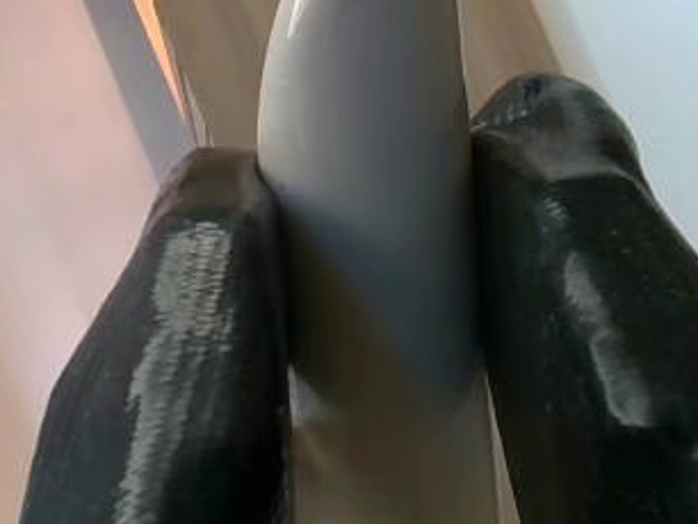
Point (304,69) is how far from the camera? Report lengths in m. ~0.079 m
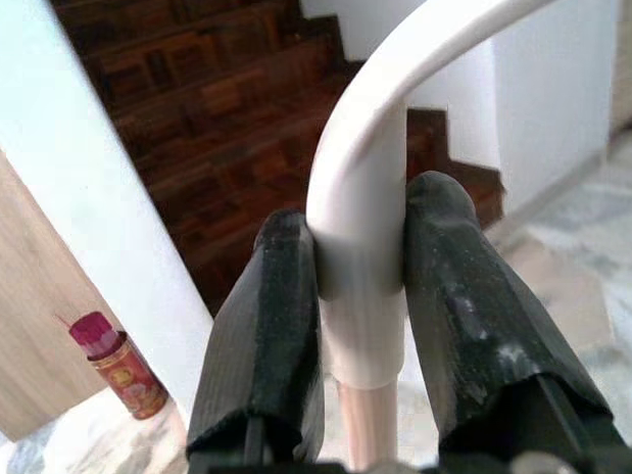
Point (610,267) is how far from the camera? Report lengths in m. ~1.085 m
